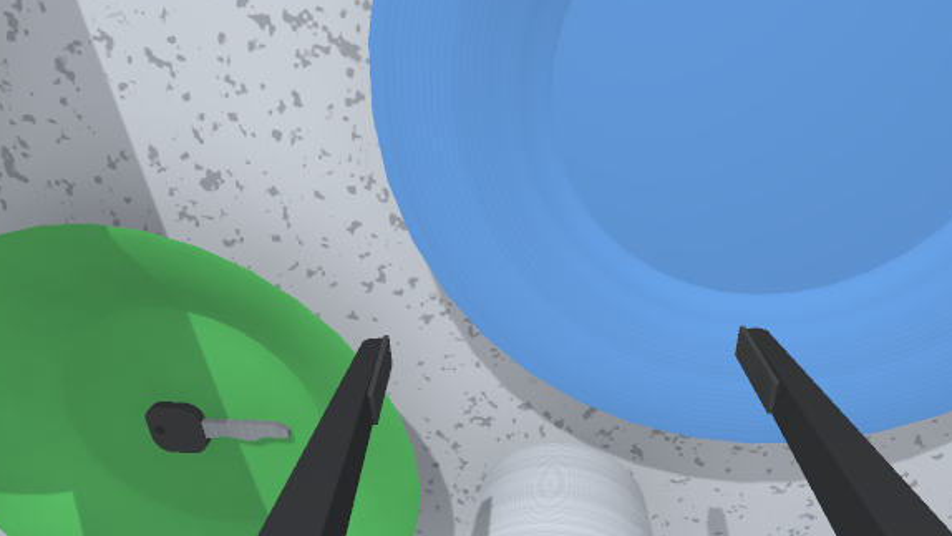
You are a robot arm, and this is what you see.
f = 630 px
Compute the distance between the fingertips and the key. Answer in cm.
Approximately 15.1 centimeters.
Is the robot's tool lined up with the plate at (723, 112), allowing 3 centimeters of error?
No.
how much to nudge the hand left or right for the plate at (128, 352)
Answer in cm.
Left: 13.0 centimeters.
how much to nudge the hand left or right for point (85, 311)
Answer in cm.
Left: 13.8 centimeters.
